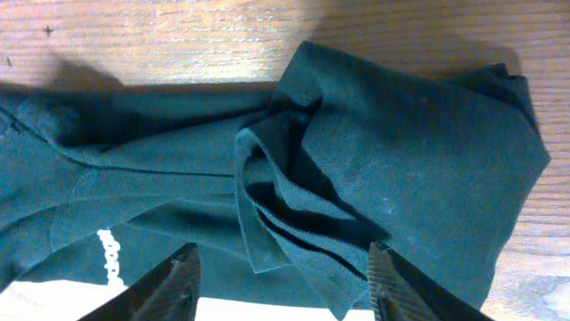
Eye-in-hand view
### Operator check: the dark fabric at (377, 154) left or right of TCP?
right

